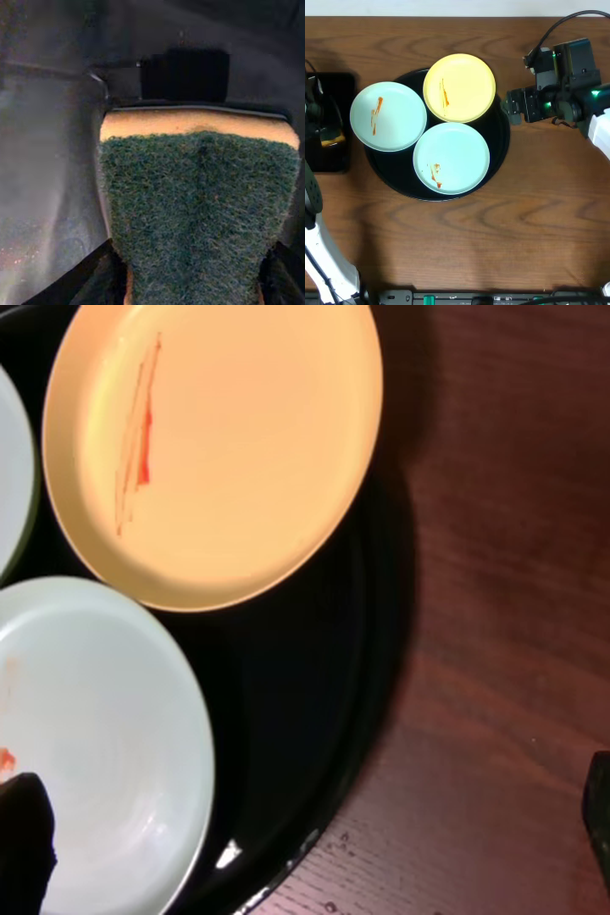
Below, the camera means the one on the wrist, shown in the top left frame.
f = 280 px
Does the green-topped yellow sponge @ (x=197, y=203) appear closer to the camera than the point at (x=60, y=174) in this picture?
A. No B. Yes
B. Yes
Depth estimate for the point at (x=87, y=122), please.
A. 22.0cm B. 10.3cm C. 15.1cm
B. 10.3cm
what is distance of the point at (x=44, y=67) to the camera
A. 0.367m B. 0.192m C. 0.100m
C. 0.100m
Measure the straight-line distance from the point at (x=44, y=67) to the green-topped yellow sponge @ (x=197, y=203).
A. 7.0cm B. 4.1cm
A. 7.0cm
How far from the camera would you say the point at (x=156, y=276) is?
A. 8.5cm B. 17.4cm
A. 8.5cm
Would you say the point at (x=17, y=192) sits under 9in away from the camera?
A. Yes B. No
A. Yes
